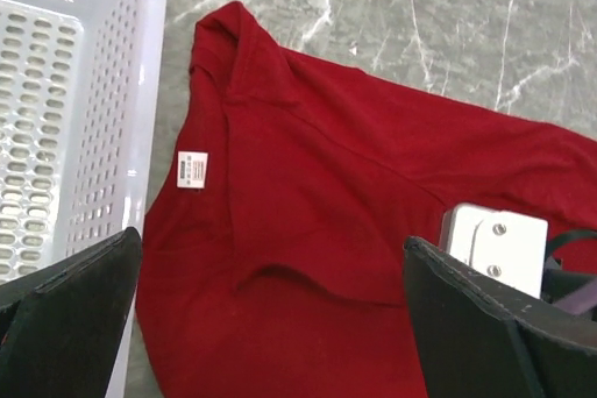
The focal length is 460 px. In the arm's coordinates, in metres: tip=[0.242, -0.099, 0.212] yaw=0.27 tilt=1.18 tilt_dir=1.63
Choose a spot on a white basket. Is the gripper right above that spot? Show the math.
White basket: at (42, 0)
Going straight down, the gripper lands at: (154, 275)
Offset right in the image ≈ -0.094 m
Offset up in the image ≈ 0.184 m
Image right, in the arm's axes = (cos(yaw), sin(yaw)) = (cos(0.27), sin(0.27)) = (0.964, 0.267)
Image up, in the arm's axes = (-sin(yaw), cos(yaw)) = (-0.267, 0.964)
Move = offset right * image right + offset up * image up = -0.094 * (0.964, 0.267) + 0.184 * (-0.267, 0.964) = (-0.140, 0.152) m
Goal = tip + move = (0.242, -0.099) + (-0.140, 0.152) = (0.102, 0.053) m
Distance to move = sqrt((-0.140)^2 + 0.152^2) = 0.207 m
Lined up (within 0.02 m)? 0.207 >= 0.02, so no
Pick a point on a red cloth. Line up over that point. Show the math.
Red cloth: at (272, 312)
Going straight down, the gripper lands at: (154, 275)
Offset right in the image ≈ 0.093 m
Offset up in the image ≈ -0.026 m
Image right, in the arm's axes = (cos(yaw), sin(yaw)) = (cos(0.27), sin(0.27)) = (0.964, 0.267)
Image up, in the arm's axes = (-sin(yaw), cos(yaw)) = (-0.267, 0.964)
Move = offset right * image right + offset up * image up = 0.093 * (0.964, 0.267) + (-0.026) * (-0.267, 0.964) = (0.097, 0.000) m
Goal = tip + move = (0.242, -0.099) + (0.097, 0.000) = (0.339, -0.099) m
Distance to move = sqrt(0.097^2 + 0.000^2) = 0.097 m
Lined up already (within 0.02 m)? 0.097 >= 0.02, so no
